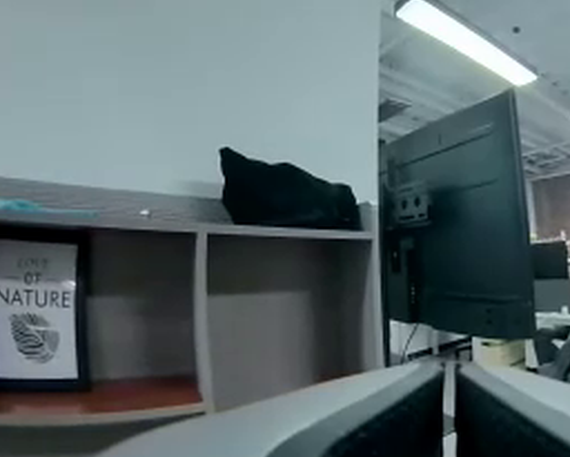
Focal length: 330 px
Judging from the image, how far is pixel [526, 246] from pixel [366, 181]? (Unit: cm) Return JSON.

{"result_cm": 45.2}

camera to pixel [332, 170] distance pls
(Unit: cm) Return JSON.

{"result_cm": 66.4}

Point to the black bag. Return JSON.

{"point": [288, 192]}

How far does the dark flat monitor near [455, 219] sit from pixel [281, 190]? (Unit: cm) Return JSON.

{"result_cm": 63.4}

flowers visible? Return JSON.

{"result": false}

